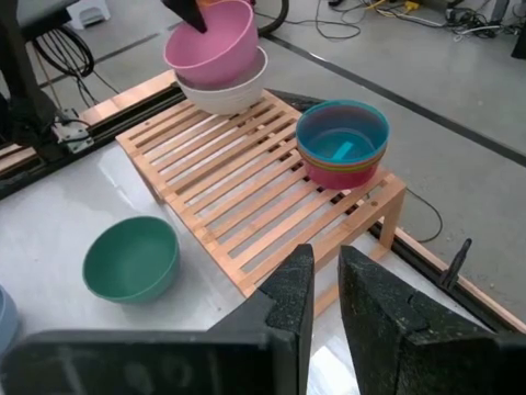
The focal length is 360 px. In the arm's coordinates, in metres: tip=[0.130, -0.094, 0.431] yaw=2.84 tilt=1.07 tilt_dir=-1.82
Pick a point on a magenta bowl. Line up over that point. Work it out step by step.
Magenta bowl: at (331, 180)
Where the gripper would land: below the image
Error right in the image ≈ 0.014 m
Error up in the image ≈ 0.266 m
Image right, in the arm's axes = (cos(yaw), sin(yaw)) = (cos(2.84), sin(2.84)) = (-0.955, 0.297)
Image up, in the arm's axes = (-sin(yaw), cos(yaw)) = (-0.297, -0.955)
Move = error right × image right + error up × image up = 0.014 × (-0.955, 0.297) + 0.266 × (-0.297, -0.955) = (-0.092, -0.250) m
Target = tip + move = (0.130, -0.094) + (-0.092, -0.250) = (0.038, -0.344) m
Distance to move = √((-0.092)² + (-0.250)²) = 0.266 m
Lined up before the move (within 0.02 m)? 0.266 ≥ 0.02, so no
